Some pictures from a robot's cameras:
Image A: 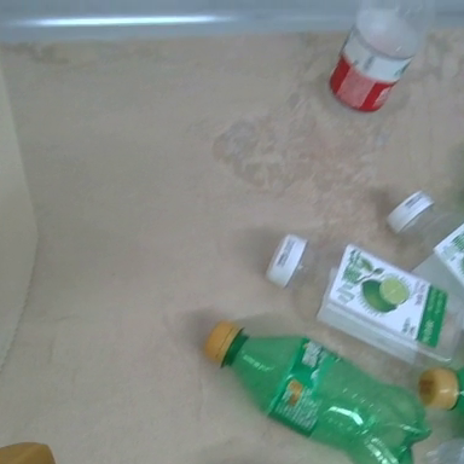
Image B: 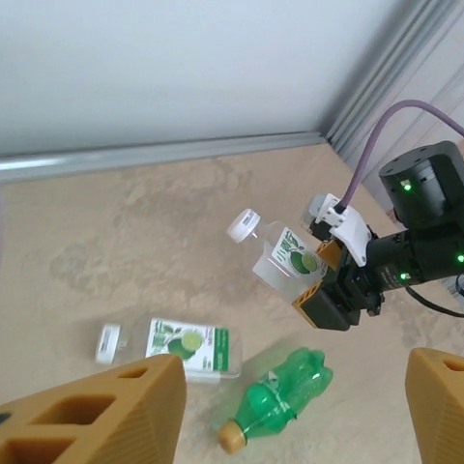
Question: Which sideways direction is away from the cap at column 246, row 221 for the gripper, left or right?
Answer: right

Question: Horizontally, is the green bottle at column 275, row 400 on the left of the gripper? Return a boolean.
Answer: true

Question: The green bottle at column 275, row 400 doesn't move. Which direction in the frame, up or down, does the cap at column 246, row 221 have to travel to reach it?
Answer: down

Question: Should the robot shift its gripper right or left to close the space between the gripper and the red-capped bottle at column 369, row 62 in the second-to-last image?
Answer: right

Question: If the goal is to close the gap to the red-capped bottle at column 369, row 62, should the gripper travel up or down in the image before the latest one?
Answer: up

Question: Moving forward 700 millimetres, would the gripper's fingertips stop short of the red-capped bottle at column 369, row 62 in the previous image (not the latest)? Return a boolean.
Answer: false

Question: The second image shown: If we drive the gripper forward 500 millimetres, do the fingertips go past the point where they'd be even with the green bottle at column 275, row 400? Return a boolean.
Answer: true

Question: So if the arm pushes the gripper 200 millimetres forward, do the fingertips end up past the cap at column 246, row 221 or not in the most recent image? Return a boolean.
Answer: false

